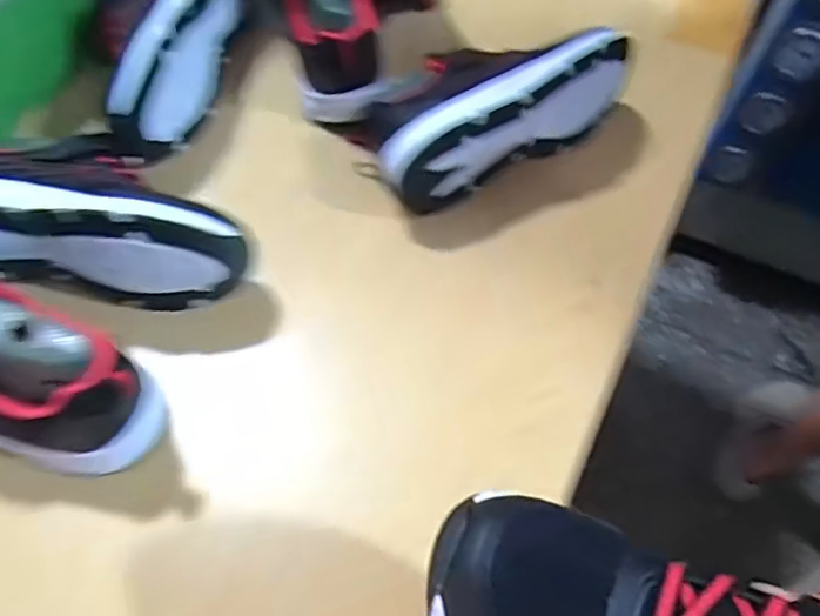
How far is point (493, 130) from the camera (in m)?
0.45
